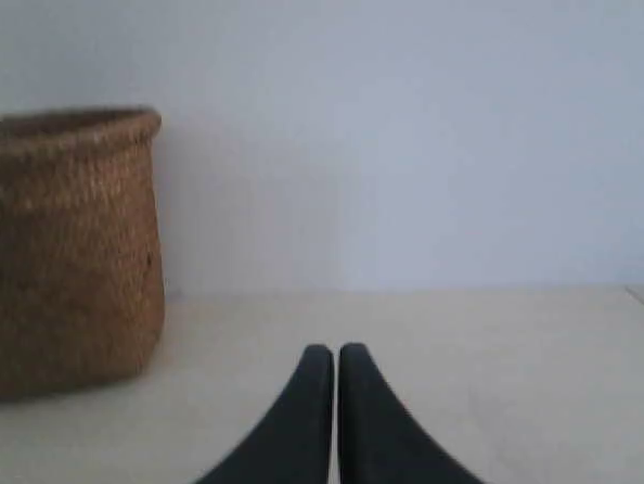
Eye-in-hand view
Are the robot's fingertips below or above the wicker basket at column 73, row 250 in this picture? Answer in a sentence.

In the picture, the robot's fingertips are below the wicker basket at column 73, row 250.

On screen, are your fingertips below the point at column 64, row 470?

No.

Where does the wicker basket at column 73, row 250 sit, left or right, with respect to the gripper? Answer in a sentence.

Measured against the claw, the wicker basket at column 73, row 250 lies left.

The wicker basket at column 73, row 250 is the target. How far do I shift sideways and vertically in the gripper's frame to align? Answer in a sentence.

The in-plane displacement from the gripper axis to the wicker basket at column 73, row 250 amounts to 0.229 metres to the left and 0.103 metres down.

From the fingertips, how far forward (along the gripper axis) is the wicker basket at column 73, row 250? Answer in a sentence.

Ignoring sideways offset, the wicker basket at column 73, row 250 is ahead of the fingertips along the gripper's pointing direction by 0.336 metres.

